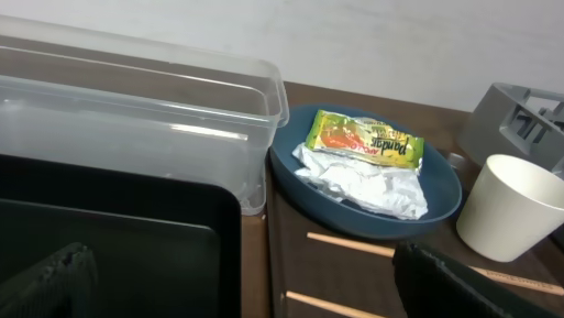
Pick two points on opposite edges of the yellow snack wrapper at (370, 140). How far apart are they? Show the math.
Actual span ≈ 13.2 cm
Edges: (312, 127), (423, 153)
Apparent span = √((423 - 312)² + (153 - 127)²) = 114 px
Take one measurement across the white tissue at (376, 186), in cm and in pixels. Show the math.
Actual span ≈ 12.7 cm
Edges: (301, 169), (425, 198)
Apparent span = √((425 - 301)² + (198 - 169)²) = 127 px
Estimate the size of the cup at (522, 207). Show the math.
Actual span ≈ 10.0 cm
Edges: (496, 260), (541, 169)
Apparent span = √((541 - 496)² + (260 - 169)²) = 102 px
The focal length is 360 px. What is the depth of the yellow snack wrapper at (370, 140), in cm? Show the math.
Distance = focal length × actual span / apparent span = 360 × 13.2 / 114 = 41.7 cm
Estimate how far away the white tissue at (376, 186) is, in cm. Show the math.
Distance = focal length × actual span / apparent span = 360 × 12.7 / 127 = 36.0 cm
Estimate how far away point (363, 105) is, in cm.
61.3
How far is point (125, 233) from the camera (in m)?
0.296
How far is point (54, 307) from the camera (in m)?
0.077
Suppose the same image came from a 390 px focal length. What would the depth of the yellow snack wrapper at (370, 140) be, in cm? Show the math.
Distance = focal length × actual span / apparent span = 390 × 13.2 / 114 = 45.2 cm
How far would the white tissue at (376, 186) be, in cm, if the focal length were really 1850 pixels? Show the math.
Distance = focal length × actual span / apparent span = 1850 × 12.7 / 127 = 185.0 cm
